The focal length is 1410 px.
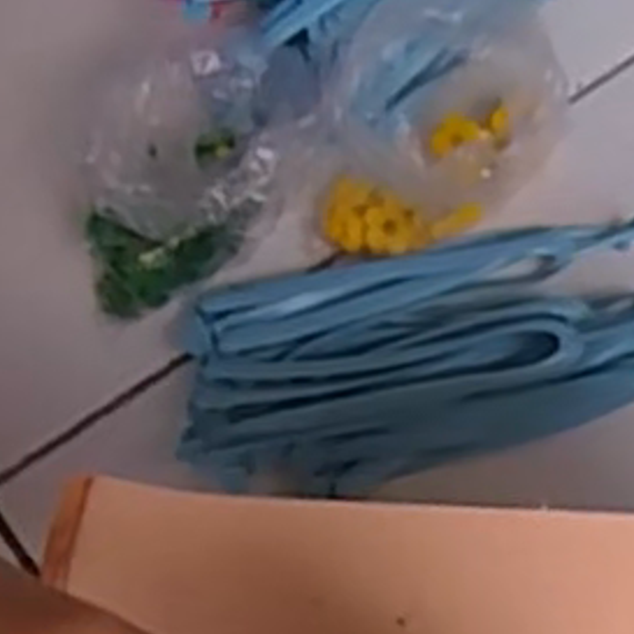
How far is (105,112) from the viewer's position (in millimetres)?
616

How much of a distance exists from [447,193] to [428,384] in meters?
0.080

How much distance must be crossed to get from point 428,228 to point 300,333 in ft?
0.241

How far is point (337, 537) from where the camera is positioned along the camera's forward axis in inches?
13.51

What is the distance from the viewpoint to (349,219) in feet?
2.044

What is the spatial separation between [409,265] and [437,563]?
295 millimetres

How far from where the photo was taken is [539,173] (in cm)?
65.0

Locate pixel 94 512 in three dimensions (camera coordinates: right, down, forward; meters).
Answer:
(-0.053, 0.047, 0.344)

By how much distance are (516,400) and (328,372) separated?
0.263 ft

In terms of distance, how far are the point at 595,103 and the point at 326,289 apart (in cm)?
16.1

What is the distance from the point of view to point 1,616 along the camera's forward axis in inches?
10.63

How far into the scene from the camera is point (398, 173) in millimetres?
588

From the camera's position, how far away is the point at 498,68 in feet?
2.048

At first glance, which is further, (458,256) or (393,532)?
(458,256)

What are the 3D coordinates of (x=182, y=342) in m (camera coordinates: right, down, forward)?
(-0.058, 0.011, 0.617)

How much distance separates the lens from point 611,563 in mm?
337

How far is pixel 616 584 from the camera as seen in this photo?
335mm

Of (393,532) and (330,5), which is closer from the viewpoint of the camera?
(393,532)

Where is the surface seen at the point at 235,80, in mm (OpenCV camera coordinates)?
(-34, -101, 616)

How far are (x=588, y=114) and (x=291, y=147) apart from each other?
6.39 inches
